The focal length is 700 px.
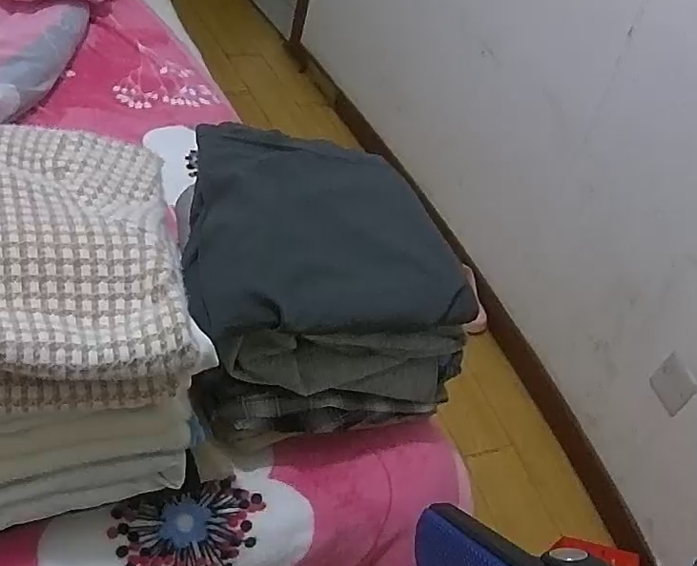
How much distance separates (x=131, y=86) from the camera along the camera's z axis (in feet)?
3.431

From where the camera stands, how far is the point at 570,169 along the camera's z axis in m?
1.352

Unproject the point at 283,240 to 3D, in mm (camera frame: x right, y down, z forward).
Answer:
(-51, -34, 565)

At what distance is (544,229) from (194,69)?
30.23 inches

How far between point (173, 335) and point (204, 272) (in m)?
0.107

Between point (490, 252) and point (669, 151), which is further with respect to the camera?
point (490, 252)

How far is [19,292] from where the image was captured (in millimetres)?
429

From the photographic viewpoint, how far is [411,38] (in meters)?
1.778

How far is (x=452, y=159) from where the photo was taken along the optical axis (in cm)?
170.8

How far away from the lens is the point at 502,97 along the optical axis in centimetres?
150.6

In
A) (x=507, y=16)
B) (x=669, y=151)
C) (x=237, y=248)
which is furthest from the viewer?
(x=507, y=16)

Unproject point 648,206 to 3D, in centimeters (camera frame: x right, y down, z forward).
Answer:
(54.3, -14.2, 118.6)

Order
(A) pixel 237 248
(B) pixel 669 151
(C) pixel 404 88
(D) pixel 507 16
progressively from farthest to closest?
(C) pixel 404 88, (D) pixel 507 16, (B) pixel 669 151, (A) pixel 237 248

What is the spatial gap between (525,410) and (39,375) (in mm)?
1226

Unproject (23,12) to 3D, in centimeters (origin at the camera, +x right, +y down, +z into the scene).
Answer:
(-52.6, -47.4, 105.1)

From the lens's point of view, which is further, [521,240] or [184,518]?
[521,240]

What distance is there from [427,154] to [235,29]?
1.083 metres

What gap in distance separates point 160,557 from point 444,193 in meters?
1.342

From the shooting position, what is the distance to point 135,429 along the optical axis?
0.481 m

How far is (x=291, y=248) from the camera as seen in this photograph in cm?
56.2

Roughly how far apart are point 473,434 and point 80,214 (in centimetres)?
106.5

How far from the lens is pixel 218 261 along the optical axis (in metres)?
0.537

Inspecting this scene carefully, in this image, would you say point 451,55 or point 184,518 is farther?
point 451,55
